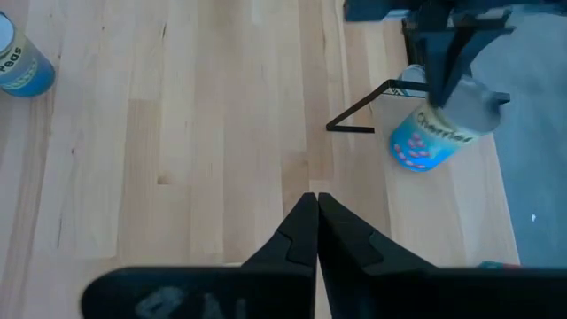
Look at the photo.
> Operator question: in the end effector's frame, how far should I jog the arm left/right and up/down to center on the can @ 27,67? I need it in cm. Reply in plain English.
To center the can @ 27,67 on the tool axis, the gripper moves 33.0 centimetres to the left and 3.5 centimetres up.
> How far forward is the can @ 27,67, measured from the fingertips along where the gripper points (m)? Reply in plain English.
Along the gripper's pointing direction, the can @ 27,67 lies ahead of the fingertips by 0.275 metres.
